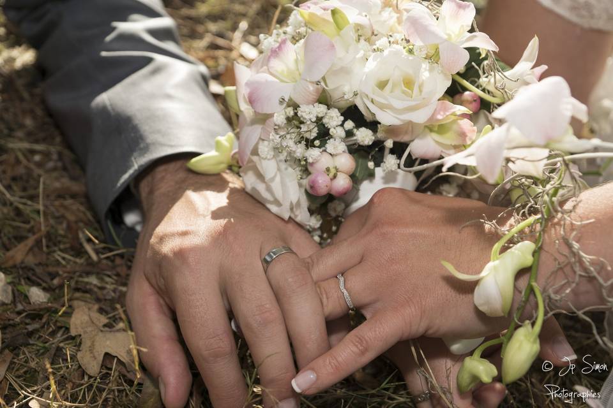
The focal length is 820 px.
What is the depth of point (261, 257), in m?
0.47
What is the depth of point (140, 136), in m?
0.56
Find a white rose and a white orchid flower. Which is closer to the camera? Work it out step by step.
White rose: at (400, 87), depth ≈ 41.9 cm
White orchid flower: at (527, 131), depth ≈ 34.5 cm
Depths: 34.5 < 41.9
Closer to the camera: white orchid flower
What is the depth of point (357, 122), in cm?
46.2
